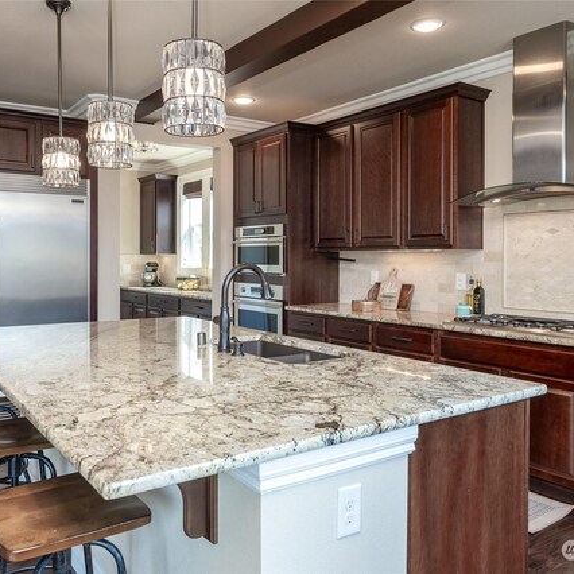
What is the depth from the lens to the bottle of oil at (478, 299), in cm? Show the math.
Opposite edges: (478, 279), (478, 315)
Physical size parallel to the image plane ≈ 24.0 cm
Apparent size = 315 - 279 = 36 px
Focal length ≈ 560 px
Distance from the camera = focal length · physical size / apparent size = 560 · 24.0 / 36 = 373.3 cm
